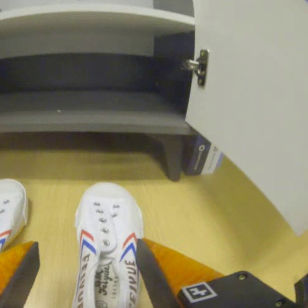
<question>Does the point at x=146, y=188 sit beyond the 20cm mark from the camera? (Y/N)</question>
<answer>Y.</answer>
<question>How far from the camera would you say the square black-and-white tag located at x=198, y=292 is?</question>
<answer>Roughly 7.1cm.</answer>
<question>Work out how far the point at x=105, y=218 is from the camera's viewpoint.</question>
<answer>Roughly 21.1cm.</answer>
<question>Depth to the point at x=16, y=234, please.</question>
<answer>Roughly 17.2cm.</answer>
